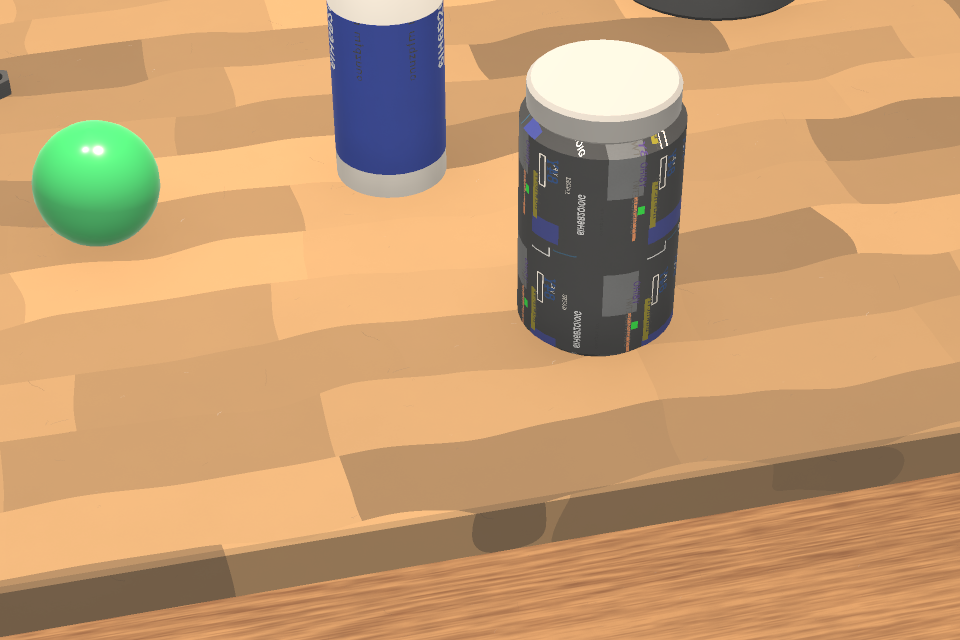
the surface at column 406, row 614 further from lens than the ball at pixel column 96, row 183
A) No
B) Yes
B)
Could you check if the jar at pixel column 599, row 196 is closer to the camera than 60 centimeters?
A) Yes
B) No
B)
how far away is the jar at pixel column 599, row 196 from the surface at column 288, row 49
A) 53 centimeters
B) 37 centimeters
B)
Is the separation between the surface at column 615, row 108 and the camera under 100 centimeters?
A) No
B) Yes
B)
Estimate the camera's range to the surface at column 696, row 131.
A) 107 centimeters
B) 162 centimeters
A)
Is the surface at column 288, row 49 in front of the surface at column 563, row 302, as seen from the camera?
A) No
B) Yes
A)
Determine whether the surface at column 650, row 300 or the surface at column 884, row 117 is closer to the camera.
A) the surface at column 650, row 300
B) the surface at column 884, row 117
A)
